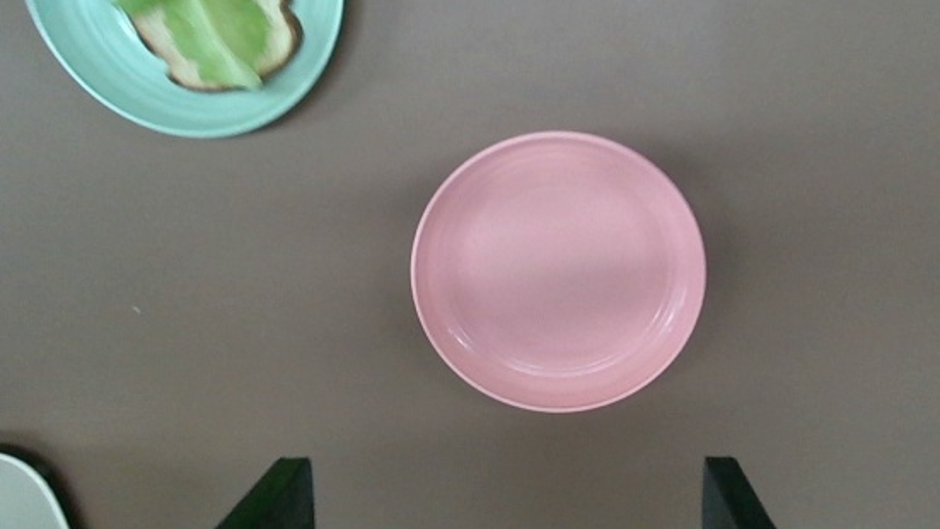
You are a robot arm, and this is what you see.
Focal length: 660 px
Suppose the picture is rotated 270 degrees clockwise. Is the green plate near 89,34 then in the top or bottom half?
bottom

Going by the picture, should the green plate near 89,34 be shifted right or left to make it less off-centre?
right

